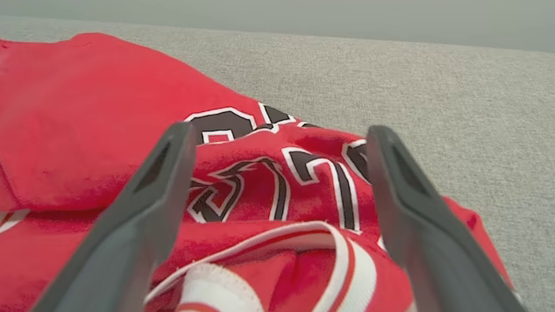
The photo places pixel (178, 47) at a depth of 35.2 centimetres.
From the lens, pixel (447, 3) is about 54.1 centimetres away.
Weighing pixel (129, 154) against pixel (141, 240) for camera distance, the nearer is pixel (141, 240).
Of pixel (2, 237) and pixel (504, 203), the more remote from the camera is pixel (504, 203).
The 3D distance between pixel (447, 3) and pixel (178, 47) comes to 37.4 centimetres.
The estimated depth of pixel (352, 72) from the camera is 33.5 centimetres.
